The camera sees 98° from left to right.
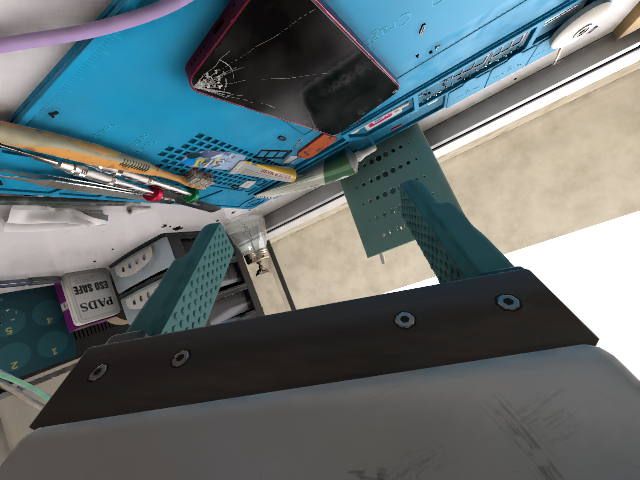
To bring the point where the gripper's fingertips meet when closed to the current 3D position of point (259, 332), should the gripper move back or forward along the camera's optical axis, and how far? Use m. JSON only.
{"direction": "back", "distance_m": 0.088}

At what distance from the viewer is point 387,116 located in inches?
12.02

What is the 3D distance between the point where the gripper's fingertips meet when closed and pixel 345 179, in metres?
0.260

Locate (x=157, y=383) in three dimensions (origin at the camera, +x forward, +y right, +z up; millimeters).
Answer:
(59, -34, -30)

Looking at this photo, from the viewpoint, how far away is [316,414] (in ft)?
0.152

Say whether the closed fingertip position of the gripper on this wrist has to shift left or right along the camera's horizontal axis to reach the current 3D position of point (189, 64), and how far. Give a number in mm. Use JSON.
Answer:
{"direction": "left", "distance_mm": 62}

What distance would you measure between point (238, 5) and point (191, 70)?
0.133 feet

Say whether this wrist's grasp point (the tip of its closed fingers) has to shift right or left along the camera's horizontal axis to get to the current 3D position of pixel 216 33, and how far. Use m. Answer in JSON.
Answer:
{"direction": "left", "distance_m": 0.043}

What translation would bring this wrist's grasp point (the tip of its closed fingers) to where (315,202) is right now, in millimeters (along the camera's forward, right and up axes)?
(346, -3, 55)

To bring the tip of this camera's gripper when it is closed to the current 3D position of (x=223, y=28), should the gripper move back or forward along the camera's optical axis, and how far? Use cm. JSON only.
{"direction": "back", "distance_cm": 2.5}

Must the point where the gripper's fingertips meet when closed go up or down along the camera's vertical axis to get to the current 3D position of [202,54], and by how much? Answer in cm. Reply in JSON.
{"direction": "up", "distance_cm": 7.9}

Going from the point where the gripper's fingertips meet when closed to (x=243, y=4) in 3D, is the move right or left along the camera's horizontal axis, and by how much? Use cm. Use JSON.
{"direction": "left", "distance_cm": 2.8}

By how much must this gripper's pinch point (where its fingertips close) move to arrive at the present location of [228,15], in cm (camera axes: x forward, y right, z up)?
(-2.8, -3.6, 8.8)

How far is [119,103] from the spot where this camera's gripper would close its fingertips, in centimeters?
12.2

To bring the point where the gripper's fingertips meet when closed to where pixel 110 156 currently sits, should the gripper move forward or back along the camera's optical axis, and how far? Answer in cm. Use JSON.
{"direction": "forward", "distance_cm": 2.6}

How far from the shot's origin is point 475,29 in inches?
8.53

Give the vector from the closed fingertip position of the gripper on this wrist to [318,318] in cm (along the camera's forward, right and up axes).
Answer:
(-8.8, 0.4, -3.0)

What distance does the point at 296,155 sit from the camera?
1.028 ft
